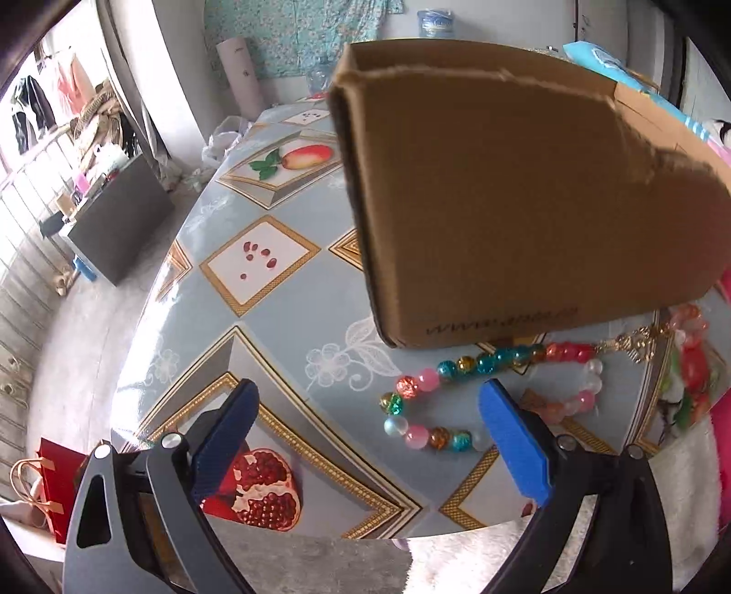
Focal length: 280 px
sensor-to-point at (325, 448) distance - 11 centimeters.
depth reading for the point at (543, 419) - 10 centimeters.
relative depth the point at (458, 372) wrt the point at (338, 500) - 2 centimeters.
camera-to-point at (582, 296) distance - 10 centimeters.
